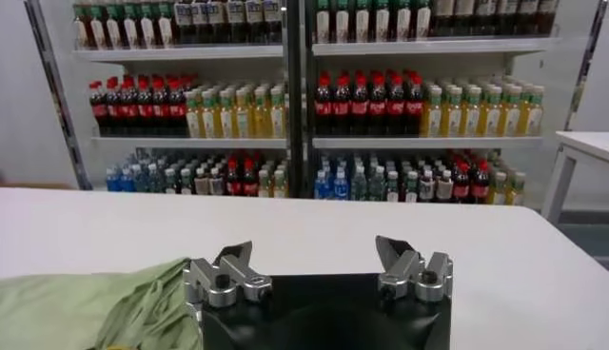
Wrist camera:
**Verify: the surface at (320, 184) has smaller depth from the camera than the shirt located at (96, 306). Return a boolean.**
False

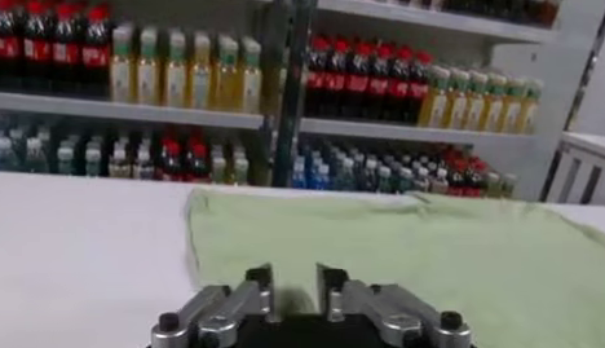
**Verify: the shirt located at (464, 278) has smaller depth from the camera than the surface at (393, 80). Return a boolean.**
True

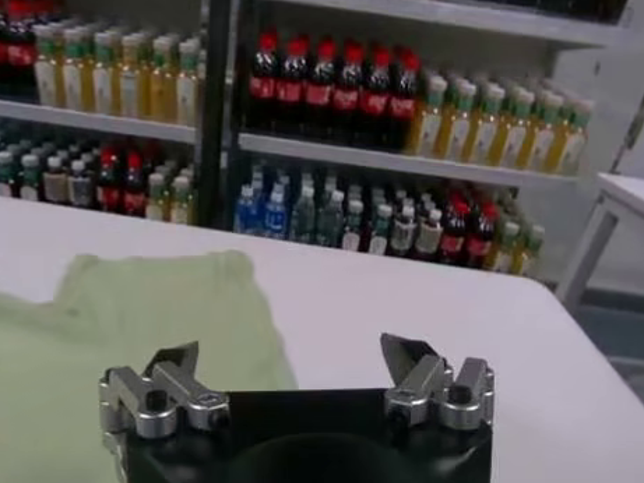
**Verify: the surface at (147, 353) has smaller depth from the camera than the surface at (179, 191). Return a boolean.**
True

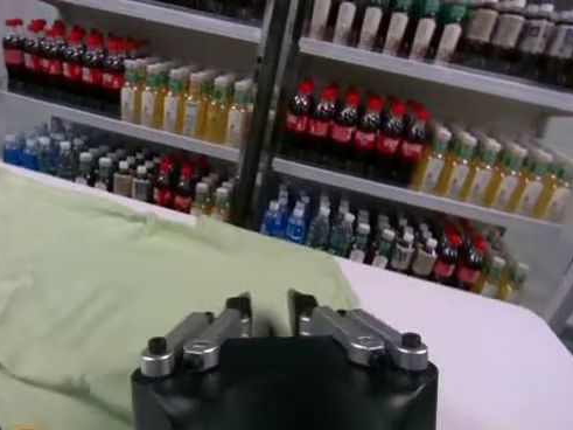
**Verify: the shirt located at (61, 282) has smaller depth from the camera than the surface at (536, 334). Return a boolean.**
True

